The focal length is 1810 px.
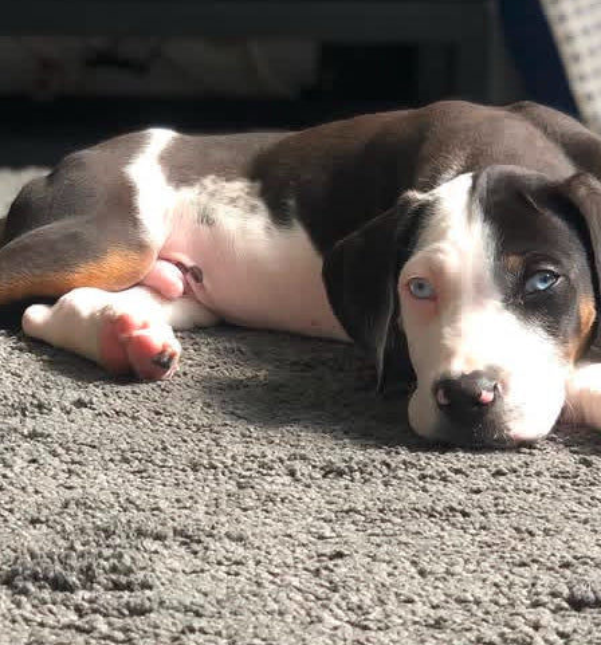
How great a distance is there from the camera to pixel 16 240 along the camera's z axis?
224cm

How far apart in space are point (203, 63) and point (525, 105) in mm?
2695

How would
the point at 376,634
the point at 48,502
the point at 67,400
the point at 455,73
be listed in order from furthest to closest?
the point at 455,73 > the point at 67,400 > the point at 48,502 > the point at 376,634

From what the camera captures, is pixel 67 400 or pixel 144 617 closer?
pixel 144 617

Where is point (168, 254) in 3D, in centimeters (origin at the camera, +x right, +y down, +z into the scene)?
(-17, -9, 235)

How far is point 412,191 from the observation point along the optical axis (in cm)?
203

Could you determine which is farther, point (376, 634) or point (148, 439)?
point (148, 439)

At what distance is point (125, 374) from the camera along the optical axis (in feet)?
6.98

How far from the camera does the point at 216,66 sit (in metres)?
4.92

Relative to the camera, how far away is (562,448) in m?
1.84

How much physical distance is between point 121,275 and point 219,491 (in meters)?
0.59

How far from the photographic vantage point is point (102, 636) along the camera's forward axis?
4.68ft

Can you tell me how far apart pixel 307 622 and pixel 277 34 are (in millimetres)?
2656

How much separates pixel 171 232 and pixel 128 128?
2116 millimetres

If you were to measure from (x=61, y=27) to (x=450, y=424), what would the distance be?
236cm

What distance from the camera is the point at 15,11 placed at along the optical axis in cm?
395

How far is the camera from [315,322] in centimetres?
232

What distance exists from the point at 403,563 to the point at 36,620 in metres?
0.32

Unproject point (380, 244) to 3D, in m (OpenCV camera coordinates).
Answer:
(0.09, -0.08, 1.94)

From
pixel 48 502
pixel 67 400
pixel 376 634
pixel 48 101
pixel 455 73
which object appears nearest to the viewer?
pixel 376 634

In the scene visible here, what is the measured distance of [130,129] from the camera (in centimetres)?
431

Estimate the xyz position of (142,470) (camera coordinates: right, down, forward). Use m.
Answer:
(-0.16, 0.15, 1.80)
